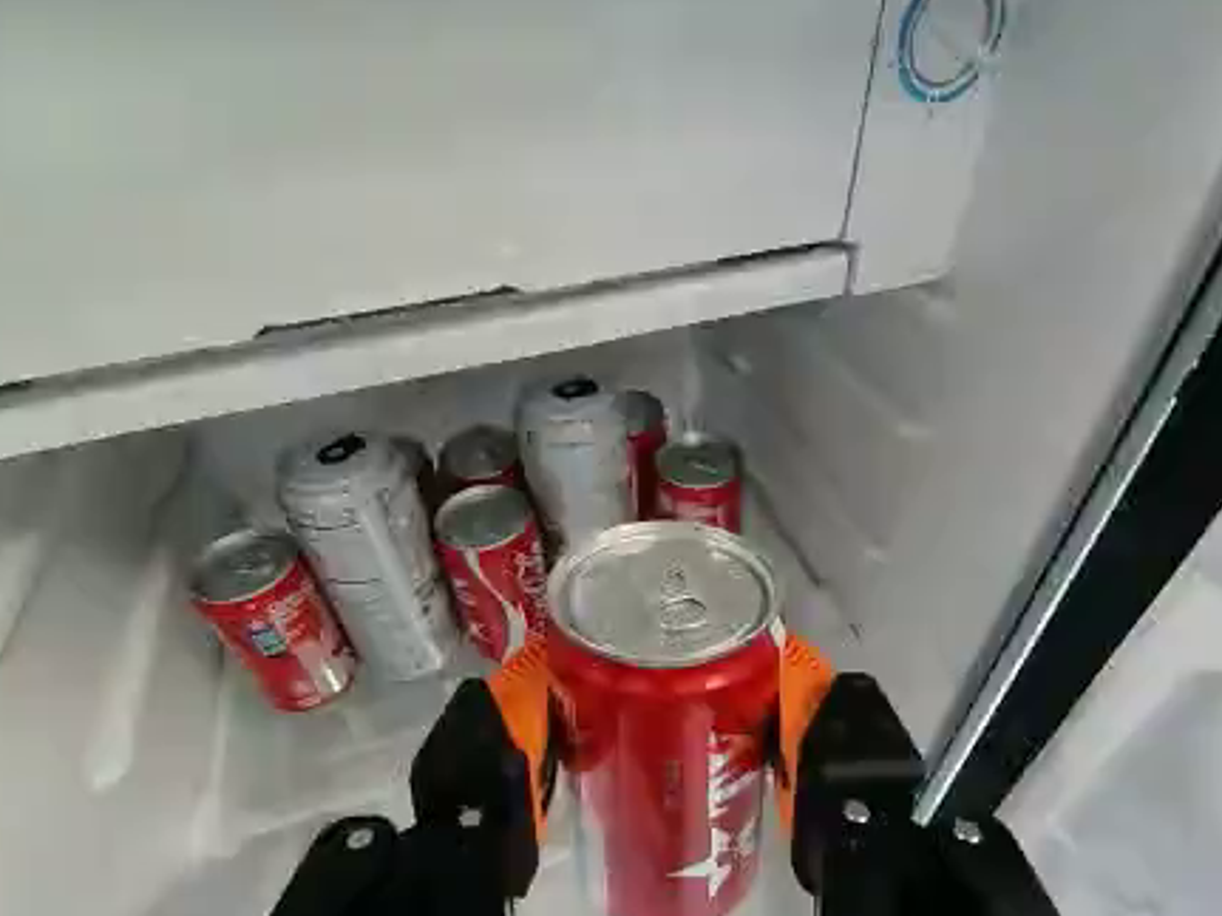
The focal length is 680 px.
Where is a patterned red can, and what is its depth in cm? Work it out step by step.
Pixel: (489, 545)
Edge pixels: (452, 585), (543, 554)
Size in pixels = √((543 − 452)² + (585 − 554)²) = 96 px
True size ≈ 5.4 cm
Depth = focal length × true size ÷ size in pixels = 680 × 5.4 ÷ 96 = 38.3 cm
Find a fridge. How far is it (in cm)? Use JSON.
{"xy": [1064, 191], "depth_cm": 22.3}
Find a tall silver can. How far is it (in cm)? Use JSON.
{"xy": [350, 503], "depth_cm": 32.9}
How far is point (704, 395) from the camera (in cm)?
59.2
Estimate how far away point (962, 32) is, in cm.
21.9
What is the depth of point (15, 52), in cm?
14.5
